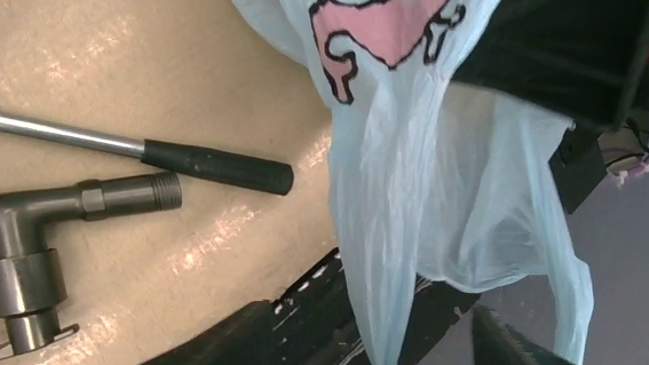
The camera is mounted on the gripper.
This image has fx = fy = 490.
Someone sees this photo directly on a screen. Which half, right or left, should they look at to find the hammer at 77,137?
Left

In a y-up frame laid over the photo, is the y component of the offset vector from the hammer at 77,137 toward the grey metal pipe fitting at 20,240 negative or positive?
Negative

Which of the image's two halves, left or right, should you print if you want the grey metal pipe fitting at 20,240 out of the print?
Right

